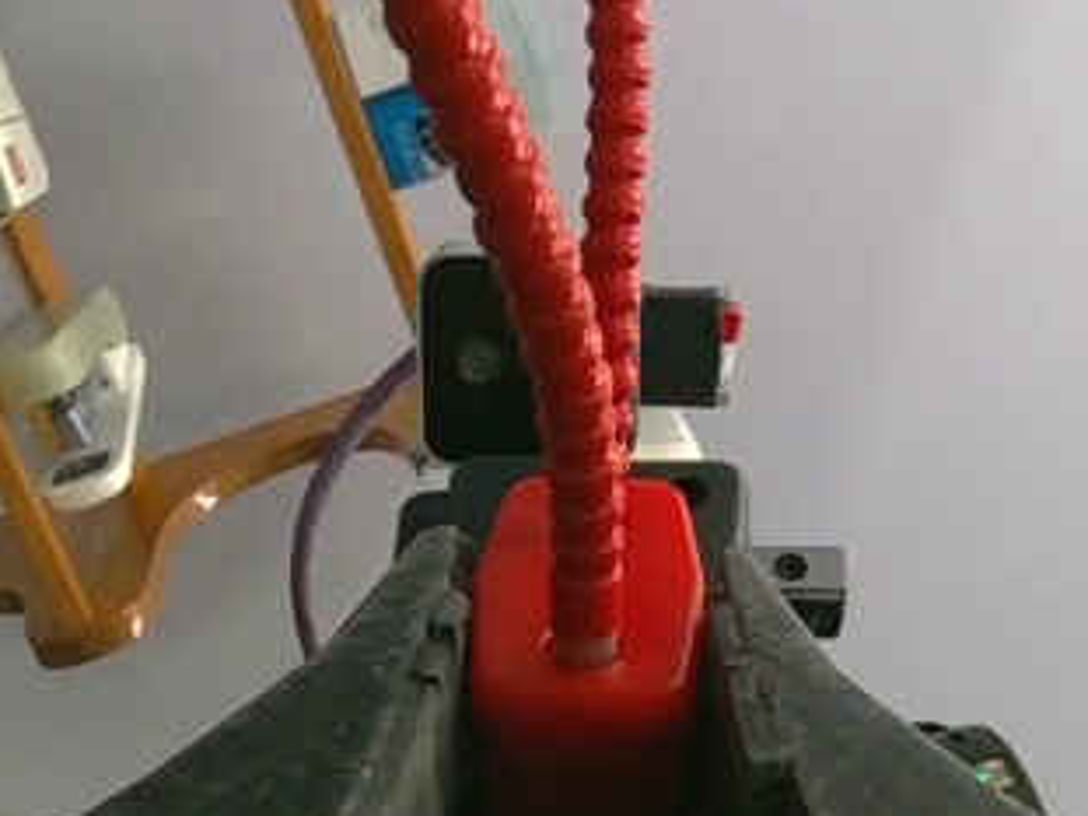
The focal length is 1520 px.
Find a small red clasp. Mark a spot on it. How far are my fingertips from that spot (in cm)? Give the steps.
Where the fingertips would meet: at (588, 580), depth ~ 14.9 cm
Small red clasp: at (582, 726), depth ~ 11.4 cm
Forward = object depth - fingertip depth = 11.4 - 14.9 = -3.5 cm
Right of the fingertips ~ 0.0 cm
Down from the fingertips ~ 0.7 cm
Distance = sqrt(forward**2 + right**2 + down**2) = sqrt((-3.5)**2 + 0.0**2 + 0.7**2) = 3.6 cm
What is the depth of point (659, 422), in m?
0.29
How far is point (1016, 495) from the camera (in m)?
0.72
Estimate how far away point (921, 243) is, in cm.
72.5
